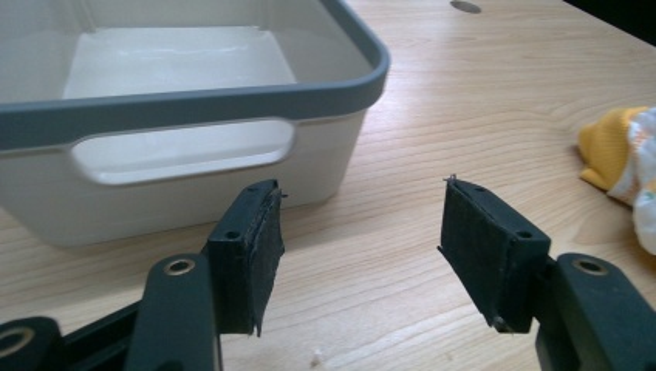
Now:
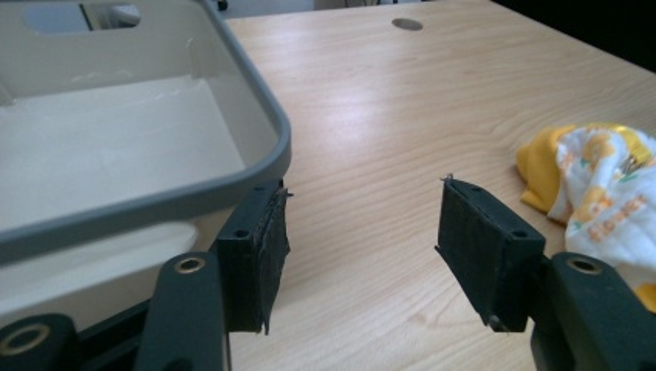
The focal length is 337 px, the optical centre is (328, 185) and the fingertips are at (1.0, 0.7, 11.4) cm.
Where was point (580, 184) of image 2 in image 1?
[652, 160]
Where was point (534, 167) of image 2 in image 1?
[599, 145]
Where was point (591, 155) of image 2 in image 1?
out of view
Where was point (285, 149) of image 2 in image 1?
[382, 74]
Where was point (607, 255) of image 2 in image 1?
out of view
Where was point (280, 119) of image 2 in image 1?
[379, 50]
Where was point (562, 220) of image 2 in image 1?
[624, 198]
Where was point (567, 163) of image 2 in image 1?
[639, 139]
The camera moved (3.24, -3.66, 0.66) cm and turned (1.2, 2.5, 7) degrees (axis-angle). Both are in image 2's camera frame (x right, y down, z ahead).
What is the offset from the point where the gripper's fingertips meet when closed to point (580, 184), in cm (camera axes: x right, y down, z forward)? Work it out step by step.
Same point in image 1: (652, 160)
Lens distortion: small
Without the rotation = (652, 160) rotated by (-1.2, -2.5, -7) degrees = (619, 131)
Parallax in y = 131 - 184 = -53 px
Pixels from centre = 131 - 185 = -54 px
Depth = (focal length * move down - pixels from centre * move ahead) / parallax = (337 * (-3.66) - (-54) * 0.66) / (-53) = (-1233.42 - (-35.64)) / (-53) = -1197.78 / (-53) = 22.6 cm
Right of the camera ~ 17.1 cm
Down from the camera ~ -0.1 cm
Offset = (right, down, depth) - fingertips = (17.1, -0.1, 22.6) - (1.0, 0.7, 11.4) = (16.1, -0.8, 11.2) cm
Would the fingertips close on that exact spot? no
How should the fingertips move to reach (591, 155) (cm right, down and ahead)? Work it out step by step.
Same point in image 1: out of view, so can't triangulate
Estimated depth ~ 22.5 cm
Right of the camera ~ 17.8 cm
Down from the camera ~ -2.1 cm
Offset = (right, down, depth) - fingertips = (17.8, -2.1, 22.5) - (1.0, 0.7, 11.4) = (16.8, -2.8, 11.1) cm
Would the fingertips close on that exact spot? no
